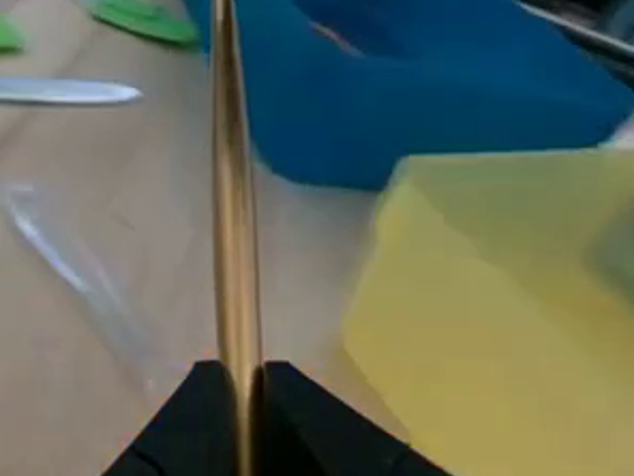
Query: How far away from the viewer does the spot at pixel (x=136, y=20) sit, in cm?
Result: 39.2
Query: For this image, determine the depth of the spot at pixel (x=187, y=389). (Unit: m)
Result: 0.092
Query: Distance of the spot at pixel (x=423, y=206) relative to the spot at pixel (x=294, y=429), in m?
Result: 0.148
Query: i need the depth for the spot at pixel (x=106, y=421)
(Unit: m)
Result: 0.191
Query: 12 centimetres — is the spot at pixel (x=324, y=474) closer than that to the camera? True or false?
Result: true
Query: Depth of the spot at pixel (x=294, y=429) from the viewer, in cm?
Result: 8.2
